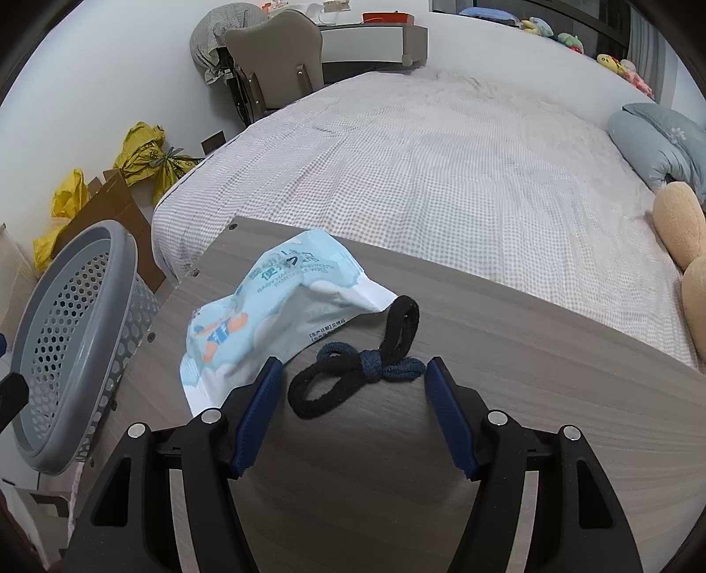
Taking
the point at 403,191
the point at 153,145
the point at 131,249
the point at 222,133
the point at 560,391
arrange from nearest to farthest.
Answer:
the point at 560,391, the point at 131,249, the point at 403,191, the point at 153,145, the point at 222,133

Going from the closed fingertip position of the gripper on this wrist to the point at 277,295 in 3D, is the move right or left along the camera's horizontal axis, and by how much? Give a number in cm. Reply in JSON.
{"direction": "left", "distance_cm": 3.3}

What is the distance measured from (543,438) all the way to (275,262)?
0.129 m

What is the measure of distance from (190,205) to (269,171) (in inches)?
5.93

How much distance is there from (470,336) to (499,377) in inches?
1.03

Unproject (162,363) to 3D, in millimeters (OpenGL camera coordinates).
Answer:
(-118, -39, -133)

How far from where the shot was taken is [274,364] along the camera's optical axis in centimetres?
10.7

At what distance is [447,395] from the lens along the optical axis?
8.9 centimetres

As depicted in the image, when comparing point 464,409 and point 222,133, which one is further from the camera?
point 222,133

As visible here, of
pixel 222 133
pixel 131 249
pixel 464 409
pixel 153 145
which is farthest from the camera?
pixel 222 133

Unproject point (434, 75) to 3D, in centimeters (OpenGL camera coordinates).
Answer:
(37.1, 104.1, -88.8)

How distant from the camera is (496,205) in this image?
13.05 inches

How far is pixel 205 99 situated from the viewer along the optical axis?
39.19 inches

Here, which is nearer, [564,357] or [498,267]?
[564,357]

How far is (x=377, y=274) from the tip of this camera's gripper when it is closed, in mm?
59

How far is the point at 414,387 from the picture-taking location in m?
0.119

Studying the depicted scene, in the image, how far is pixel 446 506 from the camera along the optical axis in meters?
0.088

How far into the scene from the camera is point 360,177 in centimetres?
37.5

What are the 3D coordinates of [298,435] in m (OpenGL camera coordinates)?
(-0.025, -0.061, -0.111)

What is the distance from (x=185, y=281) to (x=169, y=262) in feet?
1.200

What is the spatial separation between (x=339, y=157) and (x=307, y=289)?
1.267ft

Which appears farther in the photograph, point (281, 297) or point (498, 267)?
point (498, 267)

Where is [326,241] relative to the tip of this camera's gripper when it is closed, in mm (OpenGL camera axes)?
(-16, 69, -15)

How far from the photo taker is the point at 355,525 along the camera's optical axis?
3.41 inches

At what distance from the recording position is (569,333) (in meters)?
0.124

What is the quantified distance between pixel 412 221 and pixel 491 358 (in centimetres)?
22.4

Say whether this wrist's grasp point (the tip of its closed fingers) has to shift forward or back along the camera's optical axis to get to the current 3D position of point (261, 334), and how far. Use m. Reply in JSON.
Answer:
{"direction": "back", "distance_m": 0.023}
